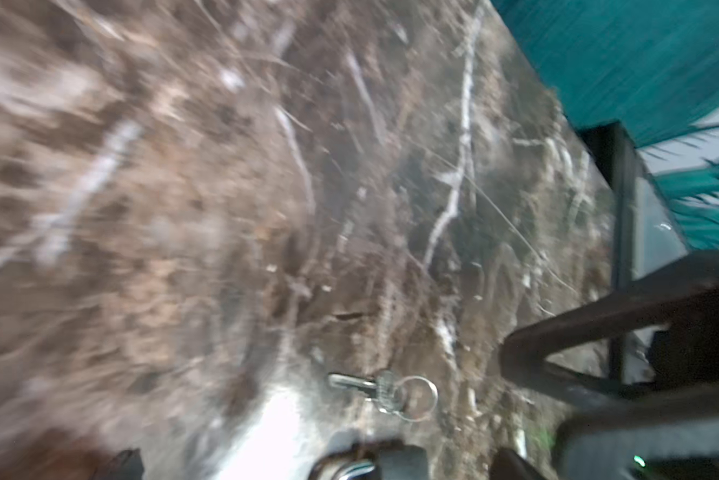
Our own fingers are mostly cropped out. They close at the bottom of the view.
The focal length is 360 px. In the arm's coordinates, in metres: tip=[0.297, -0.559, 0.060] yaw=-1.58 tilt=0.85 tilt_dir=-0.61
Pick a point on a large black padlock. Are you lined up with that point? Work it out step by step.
Large black padlock: pixel (394, 471)
Where the gripper would land if lowered straight down: (250, 439)
Offset right in the image ~ 0.057 m
Offset up in the image ~ -0.016 m
Image right, in the arm's axes = (cos(yaw), sin(yaw)) = (cos(-1.58), sin(-1.58)) = (-0.009, -1.000)
Image up, in the arm's axes = (-sin(yaw), cos(yaw)) = (1.000, -0.009)
Move = offset right * image right + offset up * image up = 0.057 * (-0.009, -1.000) + (-0.016) * (1.000, -0.009) = (-0.017, -0.057) m
Goal = tip + move = (0.297, -0.559) + (-0.017, -0.057) = (0.280, -0.616) m
Distance to move = sqrt((-0.017)**2 + (-0.057)**2) = 0.059 m
Lined up (within 0.02 m)? 0.059 >= 0.02, so no
